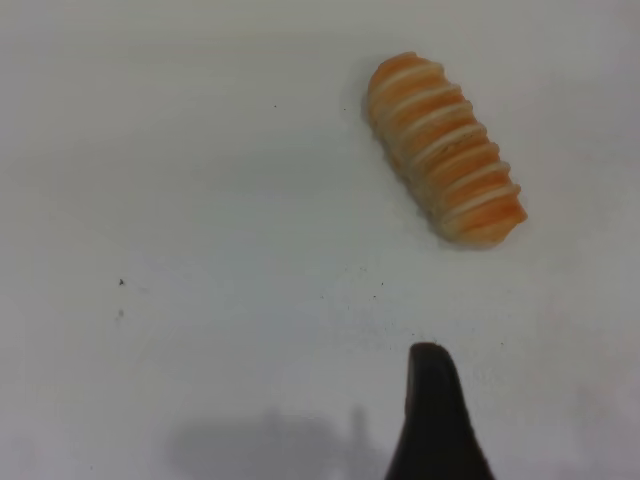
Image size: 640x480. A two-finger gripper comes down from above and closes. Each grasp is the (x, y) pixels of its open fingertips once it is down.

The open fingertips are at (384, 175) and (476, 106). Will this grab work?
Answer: Yes

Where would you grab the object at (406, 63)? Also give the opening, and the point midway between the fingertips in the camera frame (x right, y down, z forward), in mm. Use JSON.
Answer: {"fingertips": [[377, 163], [490, 134]], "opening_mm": 85, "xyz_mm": [76, -70, 431]}

